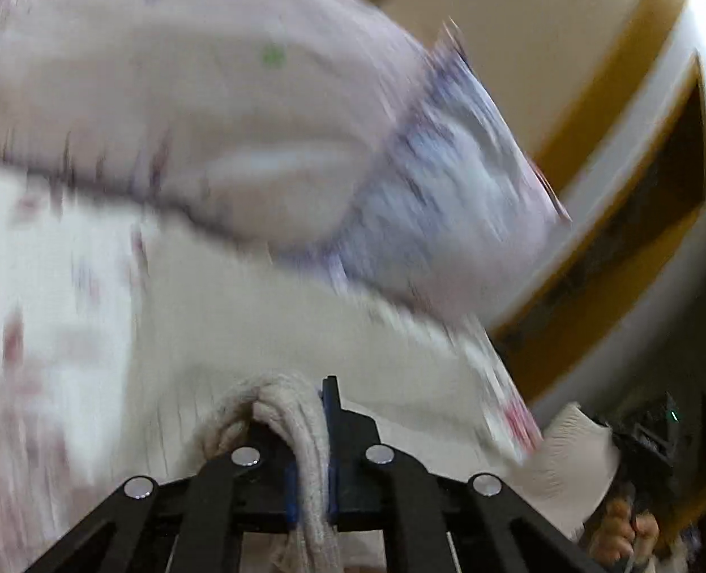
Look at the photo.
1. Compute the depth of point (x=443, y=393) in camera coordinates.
46.6 cm
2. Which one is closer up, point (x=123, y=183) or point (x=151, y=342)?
point (x=151, y=342)
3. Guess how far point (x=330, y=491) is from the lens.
7.3 cm
